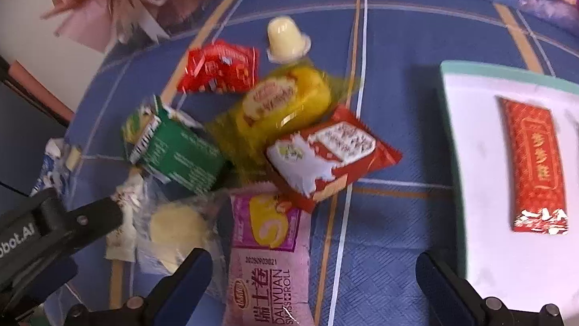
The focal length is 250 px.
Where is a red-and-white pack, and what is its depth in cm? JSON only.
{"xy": [332, 157], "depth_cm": 14.4}
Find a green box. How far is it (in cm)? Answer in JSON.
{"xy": [176, 153], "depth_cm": 17.5}
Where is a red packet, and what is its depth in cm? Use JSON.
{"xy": [220, 69], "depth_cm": 20.2}
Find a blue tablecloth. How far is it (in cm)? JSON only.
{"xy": [388, 257], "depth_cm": 15.2}
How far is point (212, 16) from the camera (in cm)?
31.2
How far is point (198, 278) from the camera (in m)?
0.088
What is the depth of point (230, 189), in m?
0.167
